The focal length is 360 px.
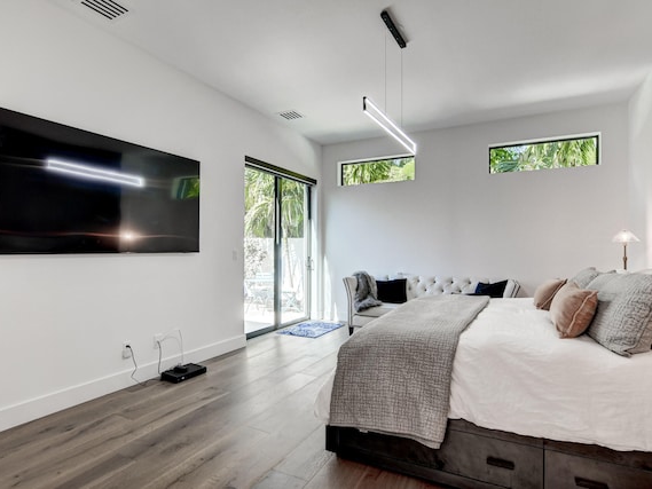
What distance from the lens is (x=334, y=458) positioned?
6.86 feet

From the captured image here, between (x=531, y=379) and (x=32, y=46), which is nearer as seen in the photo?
(x=531, y=379)

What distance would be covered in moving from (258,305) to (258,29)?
3.41m

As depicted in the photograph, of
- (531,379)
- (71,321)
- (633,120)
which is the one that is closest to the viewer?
(531,379)

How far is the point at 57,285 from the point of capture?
9.17 feet

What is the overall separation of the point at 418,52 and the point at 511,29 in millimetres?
764

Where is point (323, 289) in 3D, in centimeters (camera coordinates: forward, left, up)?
(623, 3, -77)

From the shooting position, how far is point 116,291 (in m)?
3.17

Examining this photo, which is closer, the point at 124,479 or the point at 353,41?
the point at 124,479

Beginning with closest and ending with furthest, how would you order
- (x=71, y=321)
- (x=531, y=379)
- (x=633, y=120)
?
(x=531, y=379) < (x=71, y=321) < (x=633, y=120)

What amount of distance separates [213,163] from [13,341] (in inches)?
94.8

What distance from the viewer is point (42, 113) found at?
8.90 ft

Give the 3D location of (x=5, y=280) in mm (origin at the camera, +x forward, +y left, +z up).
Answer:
(2532, 2159, -240)

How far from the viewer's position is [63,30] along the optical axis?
282 cm

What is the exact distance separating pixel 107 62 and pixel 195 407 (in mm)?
2902

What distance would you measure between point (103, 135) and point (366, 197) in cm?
373

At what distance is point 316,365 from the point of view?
3720mm

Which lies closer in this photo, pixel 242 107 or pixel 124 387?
pixel 124 387

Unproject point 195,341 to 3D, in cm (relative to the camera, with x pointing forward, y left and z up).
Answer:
(390, 138, -103)

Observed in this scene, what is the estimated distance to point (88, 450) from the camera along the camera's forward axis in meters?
2.23

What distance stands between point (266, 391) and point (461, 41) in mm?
3441

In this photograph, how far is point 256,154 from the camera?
477 cm

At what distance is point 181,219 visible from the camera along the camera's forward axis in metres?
3.72
